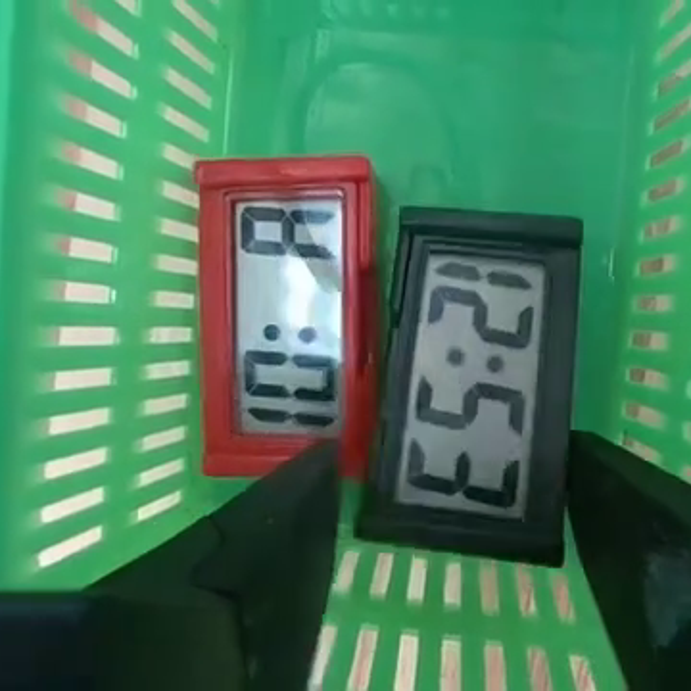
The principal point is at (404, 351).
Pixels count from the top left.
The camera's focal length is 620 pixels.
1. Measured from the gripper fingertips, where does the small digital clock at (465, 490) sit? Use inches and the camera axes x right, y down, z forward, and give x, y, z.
(0.0, 0.1, -0.3)
